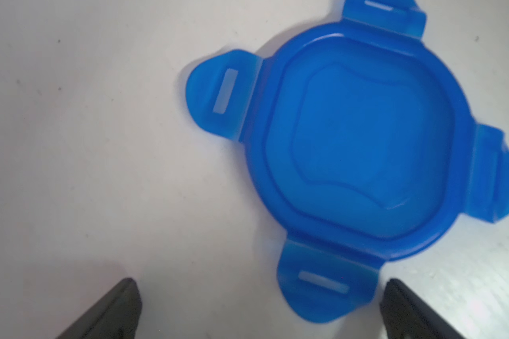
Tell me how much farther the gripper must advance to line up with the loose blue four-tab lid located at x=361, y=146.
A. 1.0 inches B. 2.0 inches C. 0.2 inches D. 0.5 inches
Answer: A
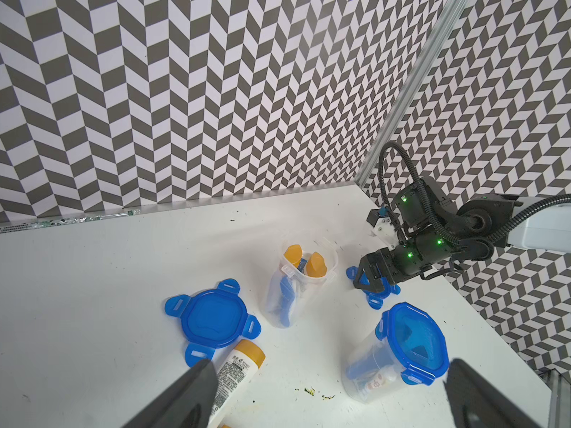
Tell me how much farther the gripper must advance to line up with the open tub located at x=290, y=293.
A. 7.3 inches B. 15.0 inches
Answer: A
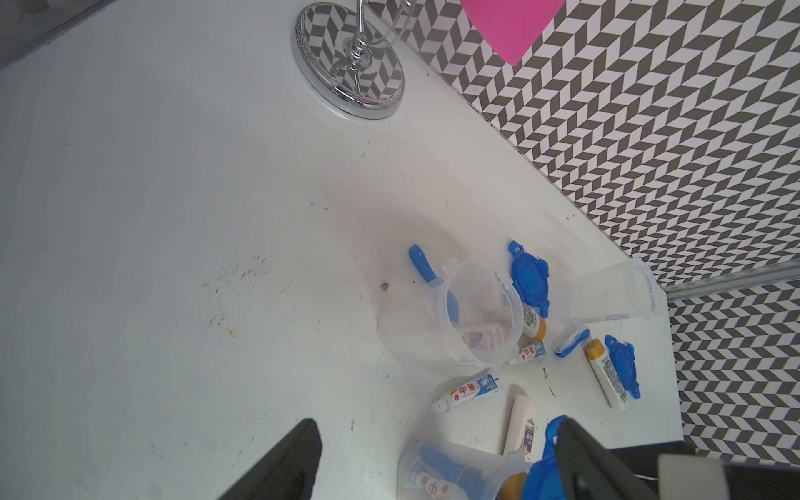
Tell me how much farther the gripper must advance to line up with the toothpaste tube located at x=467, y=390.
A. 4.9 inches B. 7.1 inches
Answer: B
